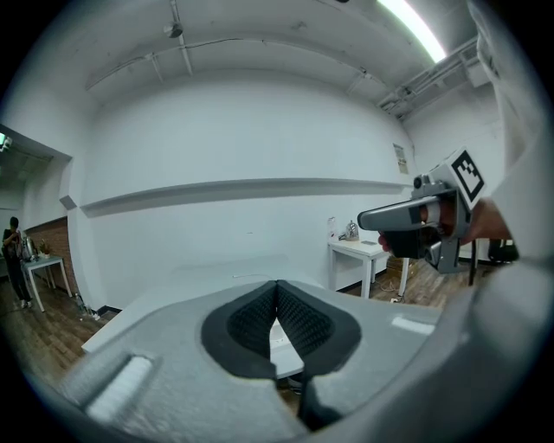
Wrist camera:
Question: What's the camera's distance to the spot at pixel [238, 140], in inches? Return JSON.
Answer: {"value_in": 44.7}

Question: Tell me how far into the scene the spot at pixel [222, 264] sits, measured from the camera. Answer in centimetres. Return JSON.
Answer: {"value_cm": 106.3}

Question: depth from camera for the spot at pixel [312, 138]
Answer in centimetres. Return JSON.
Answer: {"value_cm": 130.2}

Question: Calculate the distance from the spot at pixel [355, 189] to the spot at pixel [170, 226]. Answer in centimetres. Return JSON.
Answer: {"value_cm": 224.1}

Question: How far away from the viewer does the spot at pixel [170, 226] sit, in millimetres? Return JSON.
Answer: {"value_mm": 1122}

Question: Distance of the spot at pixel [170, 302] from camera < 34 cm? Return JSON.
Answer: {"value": false}

